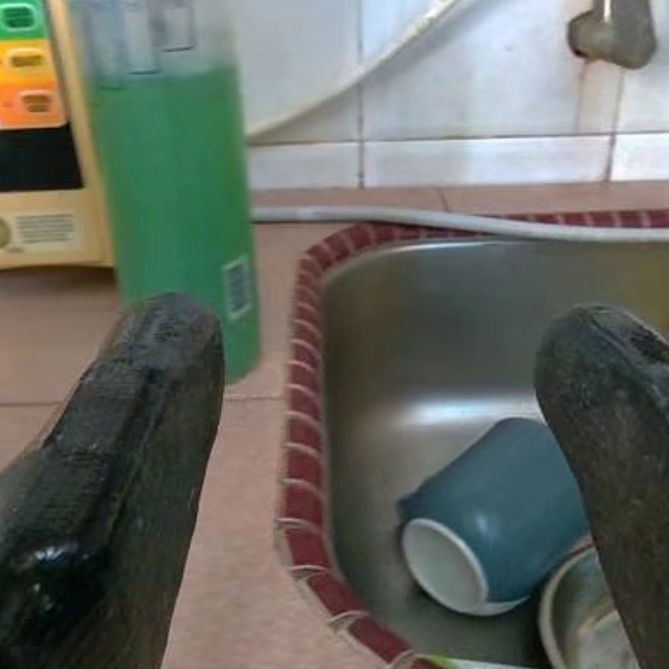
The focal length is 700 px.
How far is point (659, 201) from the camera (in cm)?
48.7
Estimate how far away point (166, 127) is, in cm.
24.7
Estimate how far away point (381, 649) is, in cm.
18.7
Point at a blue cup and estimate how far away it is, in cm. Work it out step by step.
Pixel: (495, 510)
Endpoints: (450, 464), (542, 580)
Apparent size = sqrt((542 - 450)^2 + (580 - 464)^2) = 148 px
True size: about 7.3 cm
Depth = focal length * true size / apparent size = 700 * 7.3 / 148 = 34.5 cm
